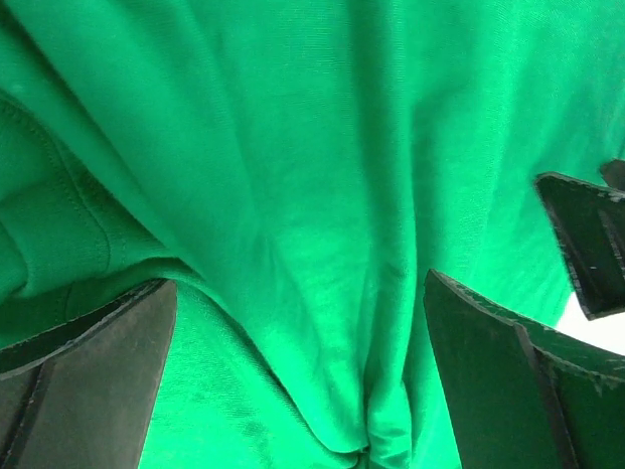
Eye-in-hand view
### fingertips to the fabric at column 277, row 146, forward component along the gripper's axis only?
Approx. 3.8cm.

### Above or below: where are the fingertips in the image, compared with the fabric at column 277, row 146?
Below.

